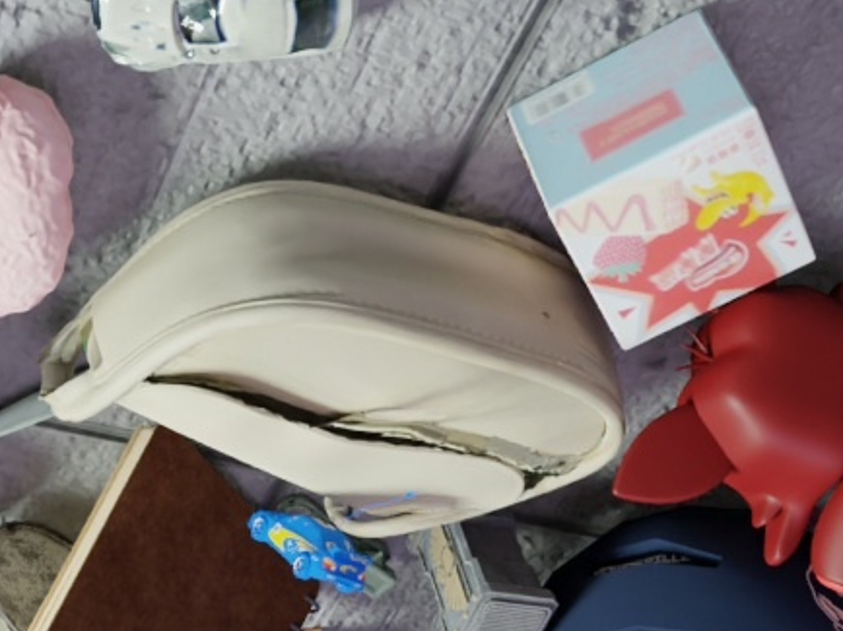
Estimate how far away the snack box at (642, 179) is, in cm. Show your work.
Edge pixels: (601, 56), (726, 304)
True span ≈ 11.9 cm
Apparent span = √((726 - 601)² + (304 - 56)²) = 278 px
Focal length ≈ 1780 px
Distance = focal length × true span / apparent span = 1780 × 11.9 / 278 = 76.2 cm
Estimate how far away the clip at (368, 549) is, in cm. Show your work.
Edge pixels: (285, 493), (391, 588)
True span ≈ 7.5 cm
Apparent span = √((391 - 285)² + (588 - 493)²) = 142 px
Distance = focal length × true span / apparent span = 1780 × 7.5 / 142 = 94.0 cm
